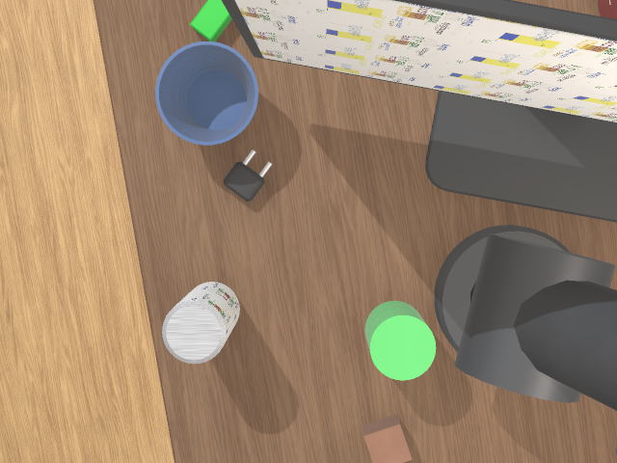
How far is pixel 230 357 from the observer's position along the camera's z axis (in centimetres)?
87.5

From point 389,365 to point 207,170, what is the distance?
25.5cm

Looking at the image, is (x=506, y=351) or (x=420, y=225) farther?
(x=420, y=225)

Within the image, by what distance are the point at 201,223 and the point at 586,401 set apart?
411mm

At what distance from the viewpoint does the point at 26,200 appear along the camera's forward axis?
176.8cm

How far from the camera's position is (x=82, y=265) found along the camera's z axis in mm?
1775

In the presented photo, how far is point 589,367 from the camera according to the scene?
0.627 m

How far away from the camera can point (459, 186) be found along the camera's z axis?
0.851 metres

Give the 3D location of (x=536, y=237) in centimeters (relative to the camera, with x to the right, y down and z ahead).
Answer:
(21.0, 0.6, 82.8)

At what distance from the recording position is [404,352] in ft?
2.569

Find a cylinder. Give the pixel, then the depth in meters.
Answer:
(399, 340), 0.782 meters

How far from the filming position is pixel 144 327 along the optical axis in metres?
1.781

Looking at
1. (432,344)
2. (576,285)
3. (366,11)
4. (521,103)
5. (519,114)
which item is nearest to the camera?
(366,11)

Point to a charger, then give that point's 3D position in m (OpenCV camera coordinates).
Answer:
[245,178], at (-0.059, -0.049, 0.841)

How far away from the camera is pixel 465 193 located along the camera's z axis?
0.852m

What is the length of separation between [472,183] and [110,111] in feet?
3.510

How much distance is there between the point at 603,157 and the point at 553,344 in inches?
10.18

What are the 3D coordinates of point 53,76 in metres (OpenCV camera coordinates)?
(-0.496, -0.301, 1.751)

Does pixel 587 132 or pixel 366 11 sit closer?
pixel 366 11
